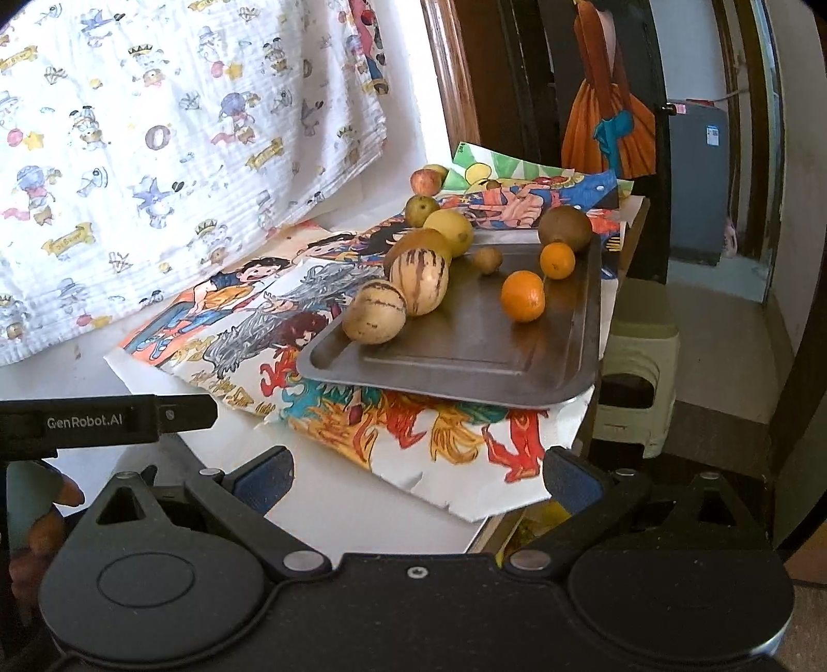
Prompt: Does the width of the orange near x=521, y=297 fall short of 2 cm? Answer yes or no.
Response: no

Prompt: The orange near x=521, y=297 is fixed in place. Closer to the camera or farther from it: which way does the lemon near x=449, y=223 have to go to reach it?
Response: closer

Prompt: To bring the metal tray near x=463, y=351 to the printed cloth near x=162, y=136, should the robot move it toward the left or the right side of the image?
Response: left

Prompt: which way does the metal tray near x=463, y=351 move in the image to get to the printed cloth near x=162, y=136, up or down?
Response: up

Prompt: Seen in the photo, is the printed cloth near x=162, y=136 positioned left or right of the lemon?
Response: left

Prompt: Quick one: in the image, is the orange near x=521, y=297 right of the printed cloth near x=162, y=136 or left of it?
Response: right

